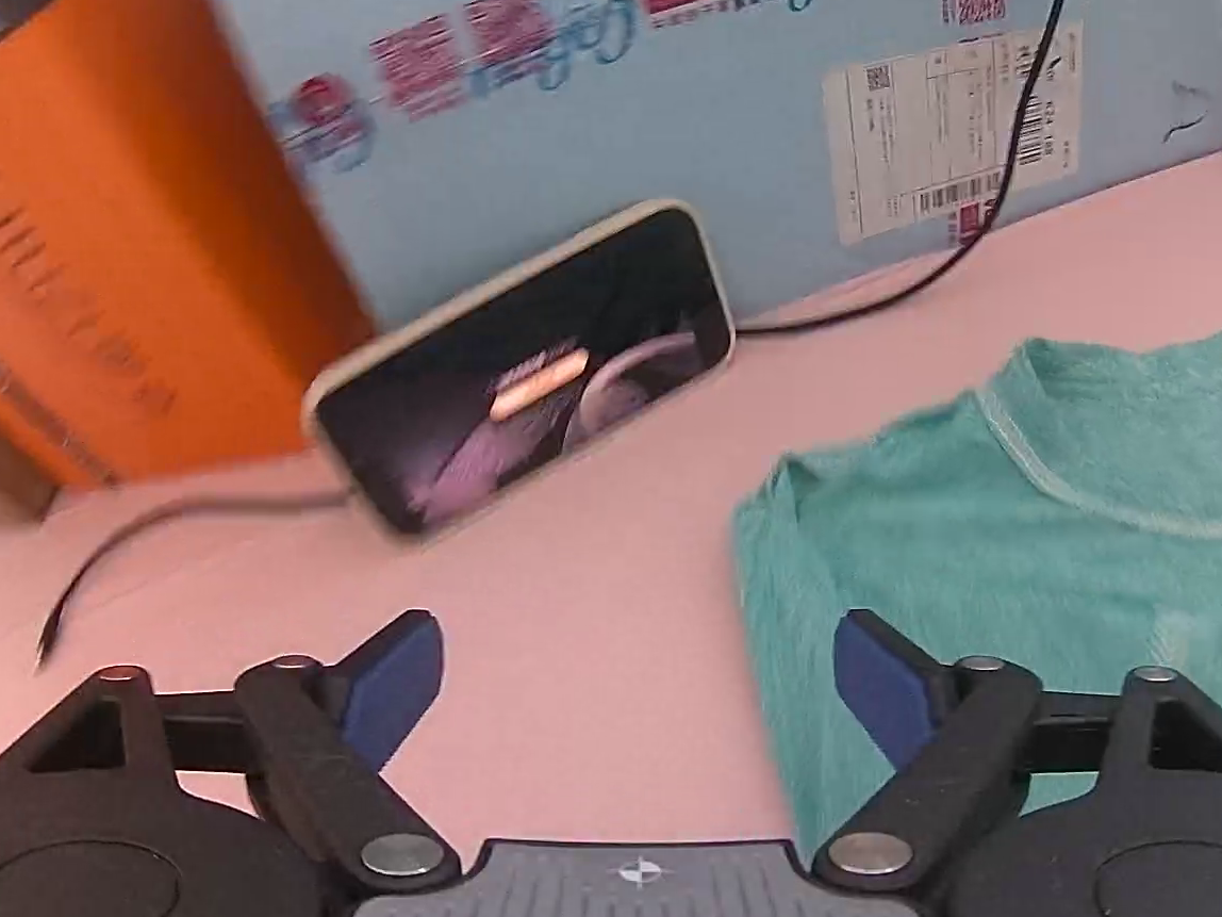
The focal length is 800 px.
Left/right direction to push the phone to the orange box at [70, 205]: left.
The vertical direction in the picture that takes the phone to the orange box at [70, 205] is up.
